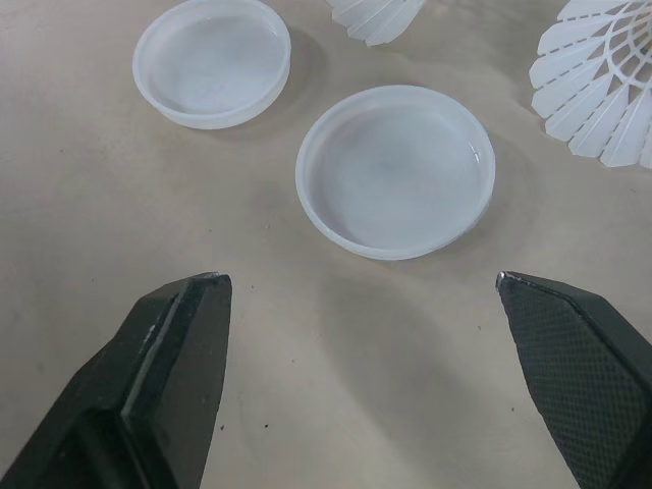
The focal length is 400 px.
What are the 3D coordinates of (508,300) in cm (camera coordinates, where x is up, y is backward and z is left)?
(-1.3, -9.7, -4.5)

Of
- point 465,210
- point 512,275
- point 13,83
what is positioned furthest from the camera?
point 13,83

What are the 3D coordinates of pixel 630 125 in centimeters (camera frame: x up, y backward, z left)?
(4.3, -13.7, -10.6)

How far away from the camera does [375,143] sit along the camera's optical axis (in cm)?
15.0

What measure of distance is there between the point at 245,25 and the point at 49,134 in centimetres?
9.8

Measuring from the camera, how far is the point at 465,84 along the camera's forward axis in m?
0.159

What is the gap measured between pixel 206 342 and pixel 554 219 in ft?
0.387

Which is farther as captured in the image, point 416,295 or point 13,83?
point 13,83

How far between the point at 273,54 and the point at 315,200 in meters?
0.075

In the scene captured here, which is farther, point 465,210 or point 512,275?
point 465,210

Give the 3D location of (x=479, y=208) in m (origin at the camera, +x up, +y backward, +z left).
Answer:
(0.013, -0.127, -0.049)

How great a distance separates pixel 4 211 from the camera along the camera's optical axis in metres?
0.155

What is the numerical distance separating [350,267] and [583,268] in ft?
0.245

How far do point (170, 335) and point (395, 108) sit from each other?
12.4cm

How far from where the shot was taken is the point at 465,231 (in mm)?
131

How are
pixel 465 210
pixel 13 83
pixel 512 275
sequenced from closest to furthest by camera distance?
pixel 512 275 → pixel 465 210 → pixel 13 83

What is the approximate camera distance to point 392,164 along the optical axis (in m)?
0.144

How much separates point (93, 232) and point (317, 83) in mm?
107

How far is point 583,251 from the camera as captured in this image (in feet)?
0.420

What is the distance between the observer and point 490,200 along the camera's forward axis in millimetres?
137

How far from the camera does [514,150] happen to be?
0.144 metres

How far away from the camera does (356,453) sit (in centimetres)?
11.3

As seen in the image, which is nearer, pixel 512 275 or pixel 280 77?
pixel 512 275
